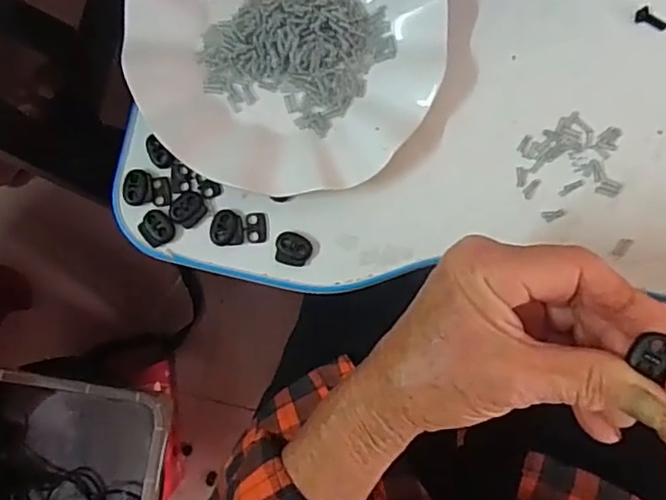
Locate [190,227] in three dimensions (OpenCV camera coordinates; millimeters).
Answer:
(-85, -13, 350)

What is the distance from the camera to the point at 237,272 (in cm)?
34.9

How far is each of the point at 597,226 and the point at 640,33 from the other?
0.119m

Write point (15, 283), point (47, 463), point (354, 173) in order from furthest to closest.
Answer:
point (15, 283)
point (47, 463)
point (354, 173)

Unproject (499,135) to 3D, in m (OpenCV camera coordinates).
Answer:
(0.098, -0.068, 0.360)

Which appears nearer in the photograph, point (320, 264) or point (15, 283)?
point (320, 264)

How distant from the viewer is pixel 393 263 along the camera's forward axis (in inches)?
13.90

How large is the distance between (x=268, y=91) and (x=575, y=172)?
7.34 inches

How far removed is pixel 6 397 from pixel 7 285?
391 mm

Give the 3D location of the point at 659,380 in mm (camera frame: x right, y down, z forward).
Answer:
(123, 49, 233)

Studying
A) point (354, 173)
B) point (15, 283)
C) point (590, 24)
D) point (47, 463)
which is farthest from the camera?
point (15, 283)

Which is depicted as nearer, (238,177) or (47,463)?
(238,177)

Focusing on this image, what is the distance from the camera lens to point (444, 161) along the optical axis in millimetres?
355

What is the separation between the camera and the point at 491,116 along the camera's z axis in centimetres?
36.1

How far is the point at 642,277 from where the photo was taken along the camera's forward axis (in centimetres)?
35.3

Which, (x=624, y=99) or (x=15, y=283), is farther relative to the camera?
(x=15, y=283)

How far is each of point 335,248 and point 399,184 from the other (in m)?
0.053

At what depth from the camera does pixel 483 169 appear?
0.357 meters

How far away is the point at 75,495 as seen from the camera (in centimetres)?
63.1

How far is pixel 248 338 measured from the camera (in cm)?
103.2

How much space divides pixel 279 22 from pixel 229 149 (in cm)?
8.0

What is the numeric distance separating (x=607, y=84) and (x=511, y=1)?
2.97 inches

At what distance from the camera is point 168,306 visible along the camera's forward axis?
0.973 m
